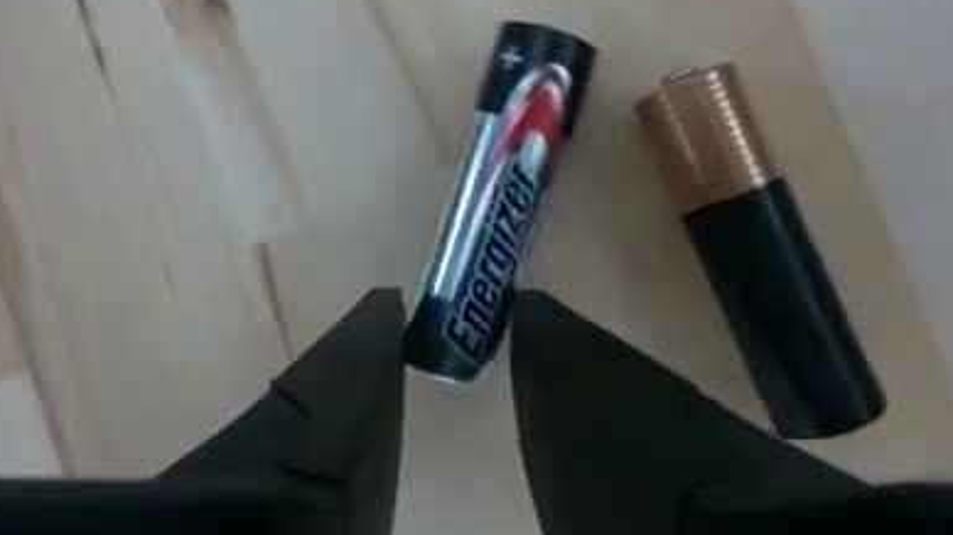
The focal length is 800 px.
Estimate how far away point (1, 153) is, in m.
0.134
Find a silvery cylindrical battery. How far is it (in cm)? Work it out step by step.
Position in the image: (541, 60)
Edge pixels: (437, 377), (553, 30)
Apparent span = √((553 - 437)² + (377 - 30)²) = 366 px
Real span ≈ 4.8 cm
Distance = focal length · real span / apparent span = 800 · 4.8 / 366 = 10.5 cm
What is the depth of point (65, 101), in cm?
13.2
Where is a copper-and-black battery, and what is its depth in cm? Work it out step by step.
Position in the image: (723, 175)
Edge pixels: (676, 72), (838, 432)
Apparent span = √((838 - 676)² + (432 - 72)²) = 395 px
Real span ≈ 5.0 cm
Distance = focal length · real span / apparent span = 800 · 5.0 / 395 = 10.1 cm
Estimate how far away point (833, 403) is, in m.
0.099
